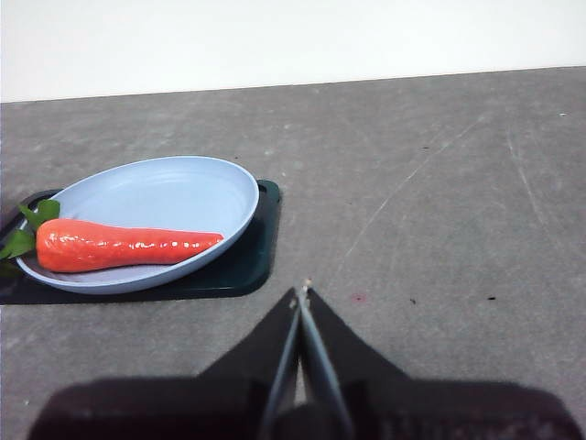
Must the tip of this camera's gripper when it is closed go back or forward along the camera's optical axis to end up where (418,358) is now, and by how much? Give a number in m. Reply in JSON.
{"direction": "forward", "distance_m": 0.126}

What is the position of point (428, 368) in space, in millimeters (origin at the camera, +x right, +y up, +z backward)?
(75, -88, -242)

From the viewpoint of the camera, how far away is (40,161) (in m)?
0.530

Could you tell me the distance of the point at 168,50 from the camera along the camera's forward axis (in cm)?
71.1

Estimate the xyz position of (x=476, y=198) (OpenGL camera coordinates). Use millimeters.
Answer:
(164, 19, -386)

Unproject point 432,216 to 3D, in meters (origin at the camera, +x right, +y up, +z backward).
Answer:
(0.117, 0.002, -0.367)

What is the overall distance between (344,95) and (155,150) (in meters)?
0.311

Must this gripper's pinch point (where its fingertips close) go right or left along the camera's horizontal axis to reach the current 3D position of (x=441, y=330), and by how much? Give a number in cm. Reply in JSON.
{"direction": "right", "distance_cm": 8.9}

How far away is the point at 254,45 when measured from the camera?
2.303 ft

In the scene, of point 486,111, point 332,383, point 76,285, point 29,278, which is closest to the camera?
point 332,383

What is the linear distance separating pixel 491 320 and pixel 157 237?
0.790 ft

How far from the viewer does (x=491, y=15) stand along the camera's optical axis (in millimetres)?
661

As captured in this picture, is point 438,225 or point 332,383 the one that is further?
point 438,225

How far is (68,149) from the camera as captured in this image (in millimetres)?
557

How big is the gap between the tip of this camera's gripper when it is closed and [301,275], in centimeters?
19.4

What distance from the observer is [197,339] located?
0.273 meters

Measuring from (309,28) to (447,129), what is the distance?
30.8 cm

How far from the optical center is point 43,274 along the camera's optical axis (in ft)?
1.006

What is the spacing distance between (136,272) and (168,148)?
0.873ft

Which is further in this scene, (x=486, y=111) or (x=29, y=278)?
(x=486, y=111)

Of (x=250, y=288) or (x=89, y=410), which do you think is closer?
(x=89, y=410)

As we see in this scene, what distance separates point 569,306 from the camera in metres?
0.273

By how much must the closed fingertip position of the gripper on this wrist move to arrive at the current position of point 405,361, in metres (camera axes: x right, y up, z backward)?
(0.062, -0.056, -0.125)

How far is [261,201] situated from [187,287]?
12.8cm

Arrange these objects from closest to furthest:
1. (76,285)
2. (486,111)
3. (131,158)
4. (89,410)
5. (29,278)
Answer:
(89,410) < (76,285) < (29,278) < (131,158) < (486,111)

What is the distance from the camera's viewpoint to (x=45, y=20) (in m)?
0.690

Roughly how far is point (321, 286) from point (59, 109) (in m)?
0.628
